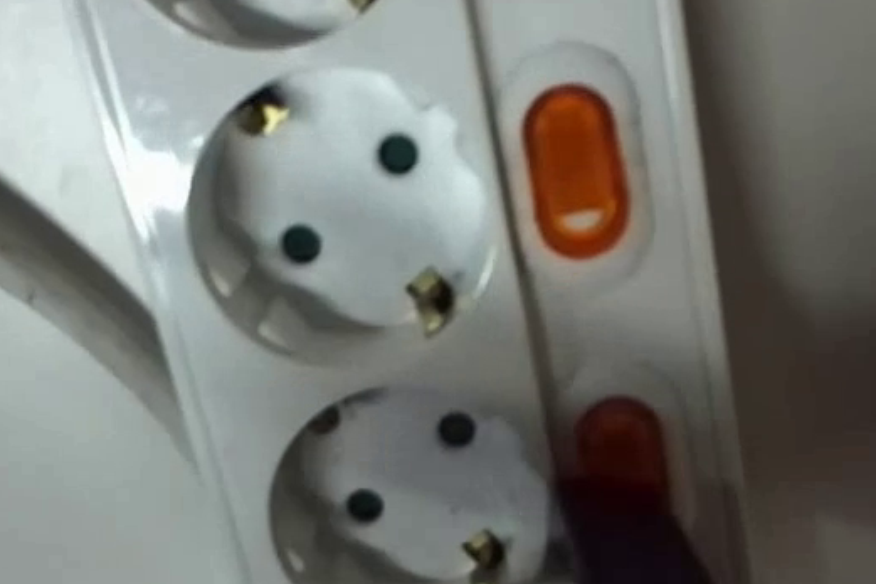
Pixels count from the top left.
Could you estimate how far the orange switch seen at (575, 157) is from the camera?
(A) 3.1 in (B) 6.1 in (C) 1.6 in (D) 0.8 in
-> (B) 6.1 in
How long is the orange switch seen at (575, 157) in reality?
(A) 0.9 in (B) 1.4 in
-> (A) 0.9 in
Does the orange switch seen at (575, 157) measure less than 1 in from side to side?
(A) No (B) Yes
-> (B) Yes
